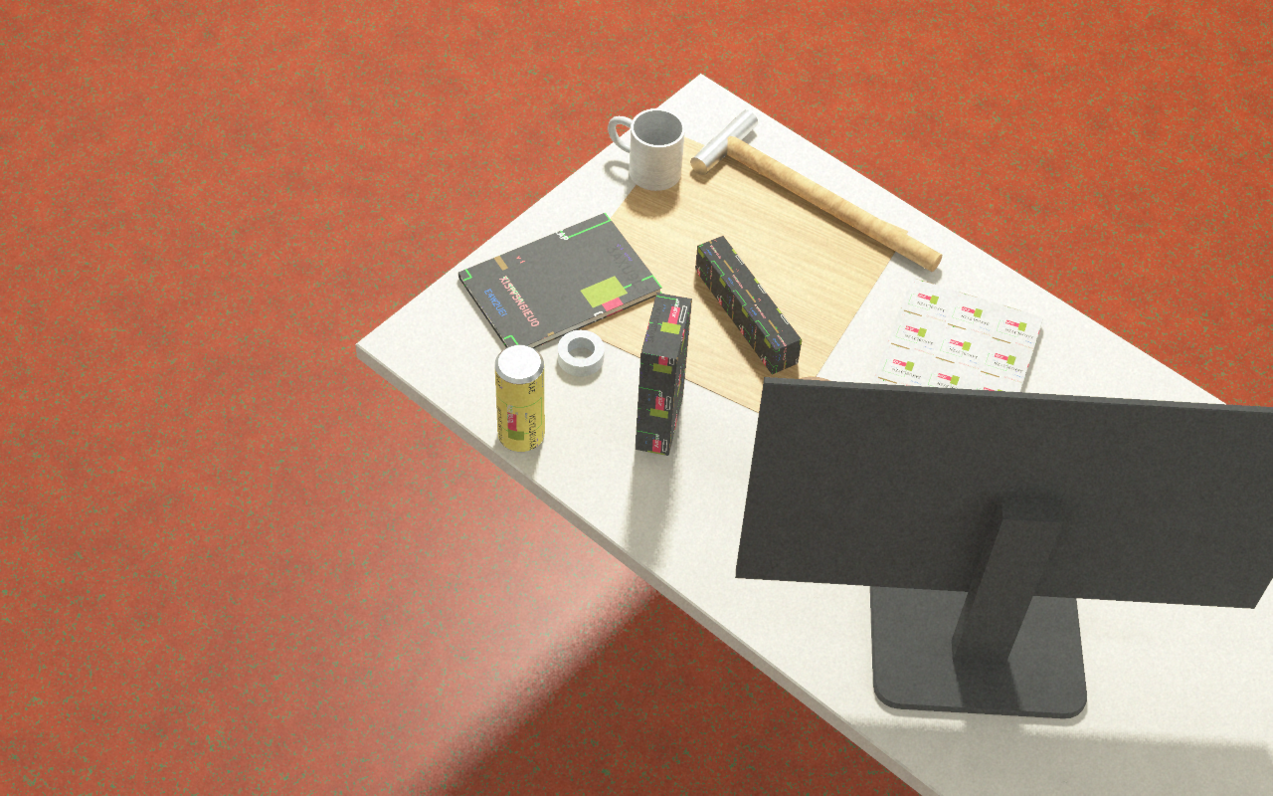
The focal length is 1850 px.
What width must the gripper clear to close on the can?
0.05m
